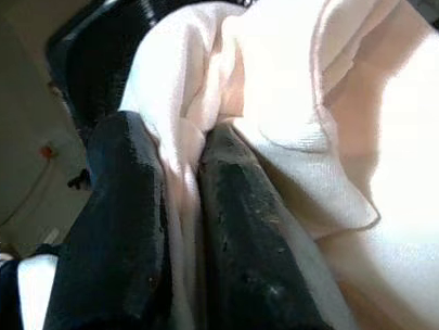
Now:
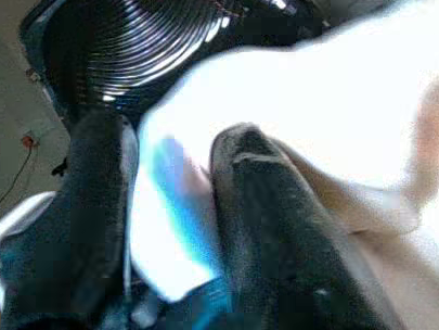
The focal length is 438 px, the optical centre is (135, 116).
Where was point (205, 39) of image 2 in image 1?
hidden
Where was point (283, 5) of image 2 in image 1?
hidden
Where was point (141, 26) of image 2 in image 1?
hidden
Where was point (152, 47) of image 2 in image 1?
hidden
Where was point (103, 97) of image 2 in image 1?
hidden
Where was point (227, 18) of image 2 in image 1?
hidden
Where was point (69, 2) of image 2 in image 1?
[95, 23]
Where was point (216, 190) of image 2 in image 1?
on the gripper
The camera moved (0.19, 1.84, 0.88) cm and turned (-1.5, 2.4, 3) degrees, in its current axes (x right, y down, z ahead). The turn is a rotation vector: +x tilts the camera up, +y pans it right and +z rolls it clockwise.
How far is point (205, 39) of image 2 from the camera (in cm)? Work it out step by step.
Match in image 1: hidden, so can't triangulate
Depth ≈ 74.1 cm
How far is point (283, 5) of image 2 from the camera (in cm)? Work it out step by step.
Match in image 1: hidden, so can't triangulate
Depth ≈ 69.2 cm
